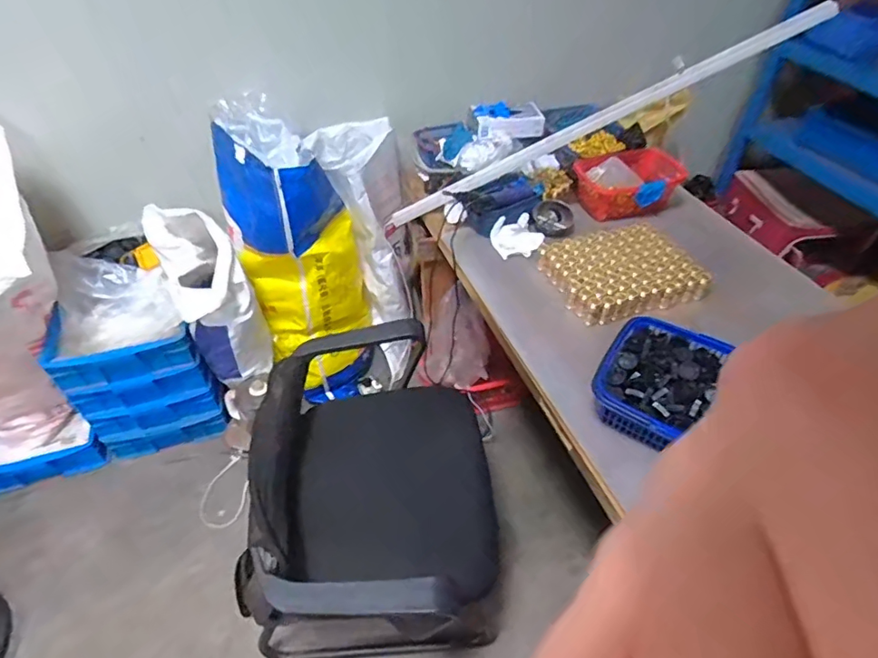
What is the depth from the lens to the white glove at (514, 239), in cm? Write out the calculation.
Edge pixels: (489, 237), (545, 237)
Actual size across the line of sight ≈ 14.6 cm
Size in pixels = 545 - 489 = 56 px
Focal length ≈ 520 px
Distance from the camera = focal length × actual size / size in pixels = 520 × 14.6 / 56 = 135.6 cm
